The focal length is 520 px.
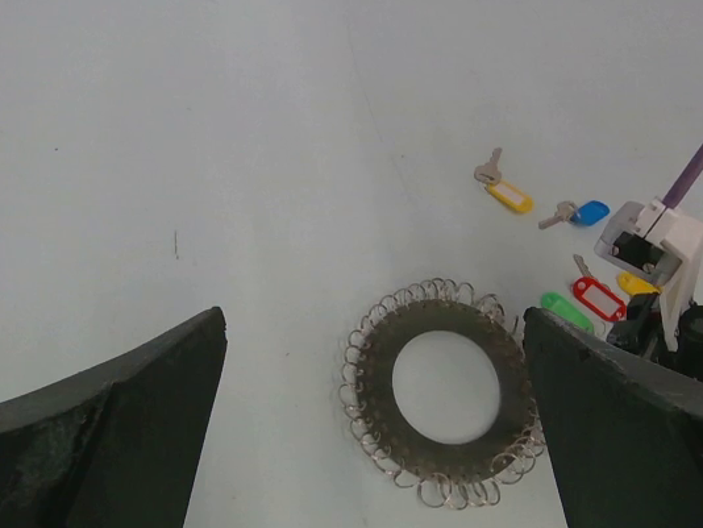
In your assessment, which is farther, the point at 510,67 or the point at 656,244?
the point at 510,67

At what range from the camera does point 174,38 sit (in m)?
0.504

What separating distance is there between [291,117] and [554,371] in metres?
0.408

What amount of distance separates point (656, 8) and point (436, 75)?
0.403m

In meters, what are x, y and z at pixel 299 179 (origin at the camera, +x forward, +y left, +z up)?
(0.449, 0.045, 0.073)

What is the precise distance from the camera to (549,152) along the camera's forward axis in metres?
0.521

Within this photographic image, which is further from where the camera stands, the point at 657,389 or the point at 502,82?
the point at 502,82

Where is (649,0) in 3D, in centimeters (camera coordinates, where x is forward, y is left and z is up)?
(70.5, -42.6, 37.7)

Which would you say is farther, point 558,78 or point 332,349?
point 558,78

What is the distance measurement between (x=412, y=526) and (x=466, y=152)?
0.336 meters

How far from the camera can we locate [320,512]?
32.6 cm

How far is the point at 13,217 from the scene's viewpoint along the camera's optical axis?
0.386m

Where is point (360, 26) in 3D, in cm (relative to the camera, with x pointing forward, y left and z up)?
(56.3, -1.0, 26.1)

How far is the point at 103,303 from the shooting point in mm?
367

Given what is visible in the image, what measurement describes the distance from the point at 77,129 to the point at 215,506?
0.318 meters

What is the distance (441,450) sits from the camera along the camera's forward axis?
1.168ft

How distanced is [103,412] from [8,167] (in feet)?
1.311

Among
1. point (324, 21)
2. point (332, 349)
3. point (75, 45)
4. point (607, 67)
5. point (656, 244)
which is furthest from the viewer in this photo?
point (607, 67)

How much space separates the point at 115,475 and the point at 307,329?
0.964 feet

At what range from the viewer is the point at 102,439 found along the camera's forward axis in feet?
0.284

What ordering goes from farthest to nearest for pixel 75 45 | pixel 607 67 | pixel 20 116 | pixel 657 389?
1. pixel 607 67
2. pixel 75 45
3. pixel 20 116
4. pixel 657 389

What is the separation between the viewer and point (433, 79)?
544 mm

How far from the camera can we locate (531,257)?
452 mm
